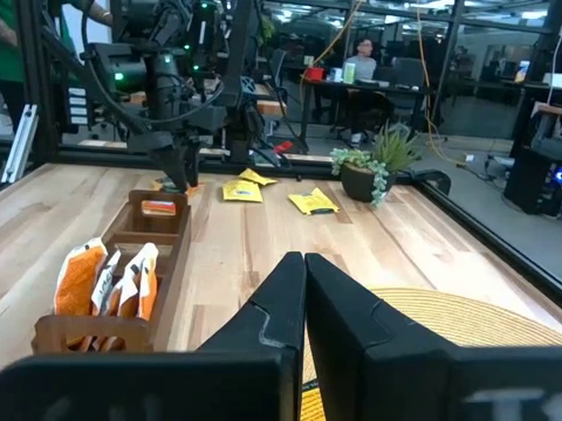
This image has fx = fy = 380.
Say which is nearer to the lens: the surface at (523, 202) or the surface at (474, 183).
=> Pretty sure it's the surface at (523, 202).
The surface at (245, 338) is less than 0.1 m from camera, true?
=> Yes.
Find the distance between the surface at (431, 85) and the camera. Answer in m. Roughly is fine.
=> 4.6 m.
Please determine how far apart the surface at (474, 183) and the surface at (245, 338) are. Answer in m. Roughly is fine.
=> Somewhere around 4.3 m.
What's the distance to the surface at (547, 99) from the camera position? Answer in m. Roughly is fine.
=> 3.6 m from the camera.
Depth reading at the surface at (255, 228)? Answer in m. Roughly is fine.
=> The surface at (255, 228) sits about 0.5 m away.
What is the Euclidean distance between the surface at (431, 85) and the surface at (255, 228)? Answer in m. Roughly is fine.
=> Estimated: 4.7 m.
